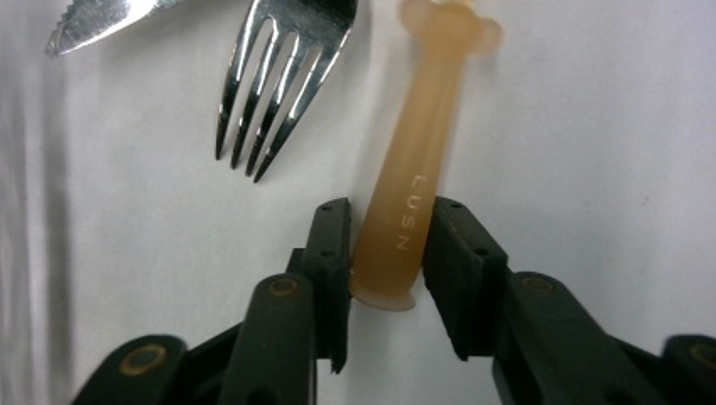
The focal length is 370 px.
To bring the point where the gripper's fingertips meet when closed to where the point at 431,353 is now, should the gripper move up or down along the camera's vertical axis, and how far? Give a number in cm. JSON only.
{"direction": "down", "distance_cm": 3.9}

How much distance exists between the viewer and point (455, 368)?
4.41 inches

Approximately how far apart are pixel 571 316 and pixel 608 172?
66 mm

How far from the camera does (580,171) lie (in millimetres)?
107

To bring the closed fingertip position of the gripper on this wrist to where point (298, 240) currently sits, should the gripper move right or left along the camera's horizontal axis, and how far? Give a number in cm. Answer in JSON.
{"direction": "left", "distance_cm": 2.8}

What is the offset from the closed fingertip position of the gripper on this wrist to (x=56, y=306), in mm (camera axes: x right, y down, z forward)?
(-104, 25, 0)

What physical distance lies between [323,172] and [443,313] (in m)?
0.052

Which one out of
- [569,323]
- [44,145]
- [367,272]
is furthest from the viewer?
[44,145]

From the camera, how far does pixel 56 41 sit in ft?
0.310

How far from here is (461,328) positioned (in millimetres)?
75

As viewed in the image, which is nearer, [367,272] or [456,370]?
[367,272]

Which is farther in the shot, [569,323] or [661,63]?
[661,63]

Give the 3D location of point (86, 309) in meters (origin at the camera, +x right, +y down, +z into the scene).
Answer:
(-0.085, 0.033, 0.114)

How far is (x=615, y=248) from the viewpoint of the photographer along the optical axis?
0.355ft

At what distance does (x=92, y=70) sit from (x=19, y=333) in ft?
0.280

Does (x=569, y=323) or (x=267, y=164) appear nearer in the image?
(x=569, y=323)

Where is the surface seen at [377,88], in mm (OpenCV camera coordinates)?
(6, -33, 106)

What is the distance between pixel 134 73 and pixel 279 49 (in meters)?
0.050

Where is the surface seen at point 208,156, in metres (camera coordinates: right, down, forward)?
(-0.045, -0.014, 0.109)

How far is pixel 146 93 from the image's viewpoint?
10.8cm

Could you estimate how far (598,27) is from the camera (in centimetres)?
10.3

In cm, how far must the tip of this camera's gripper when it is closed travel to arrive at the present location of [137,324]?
8.4

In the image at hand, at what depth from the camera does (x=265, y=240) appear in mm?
111

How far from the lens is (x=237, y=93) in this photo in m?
0.097

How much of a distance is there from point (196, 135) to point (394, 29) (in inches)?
2.58

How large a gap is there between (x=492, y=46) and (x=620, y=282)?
80mm

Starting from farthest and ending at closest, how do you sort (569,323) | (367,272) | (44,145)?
(44,145), (367,272), (569,323)
